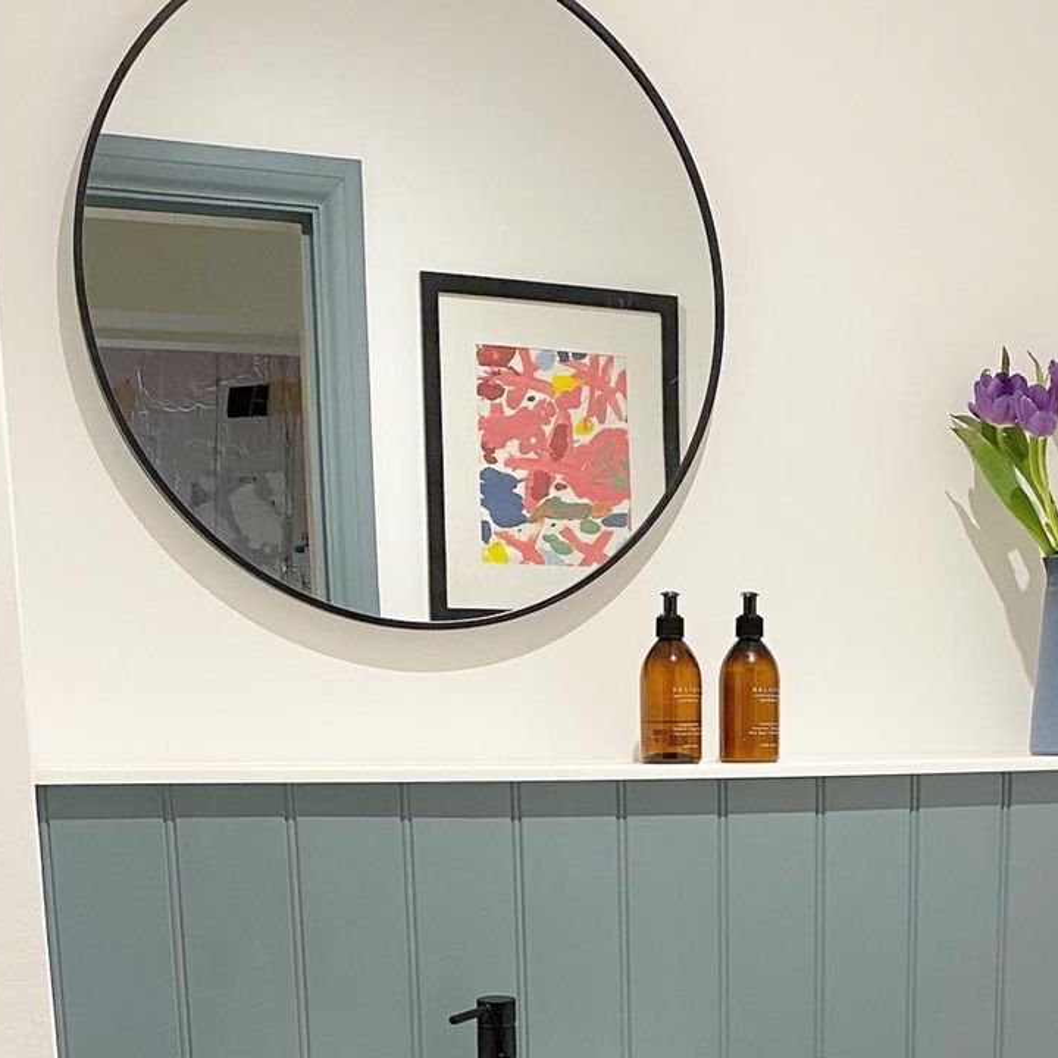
Say the depth of the white shelf ledge at 675,769. Answer in a sentence.
That's 5.6 feet.
Depth to the second amber bottle at 751,694, please. Answer in a sentence.
It's about 5.8 feet away.
In this picture, how far from the camera is the spot at pixel 805,595? Answer in a sentence.
Its depth is about 6.2 feet.
In this picture, how far from the camera is the amber soap bottle at 670,695? Answer in a sentence.
That's 5.7 feet.
camera to the spot at pixel 732,259 distance pls
Answer in a sentence.
It's about 6.1 feet away.
If I'm looking through this camera, how far away is the spot at pixel 656,460? Tell me briefly.
Close to 6.0 feet.
